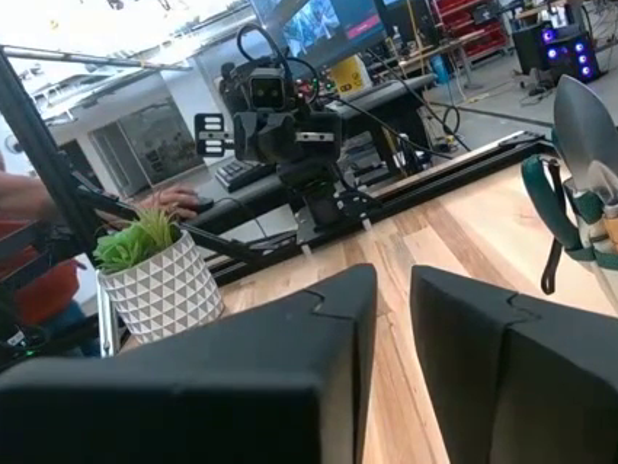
Prompt: If this image were projected onto a thin screen and watched from behind the screen, would the silver blade at (592,150) appear to the right or left of the plant at (131,246)? Return JSON.
Response: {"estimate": "left"}

Prompt: If someone looks at this photo as it is, which side, left or right, should they search for the silver blade at (592,150)? Return JSON.
Response: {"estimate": "right"}

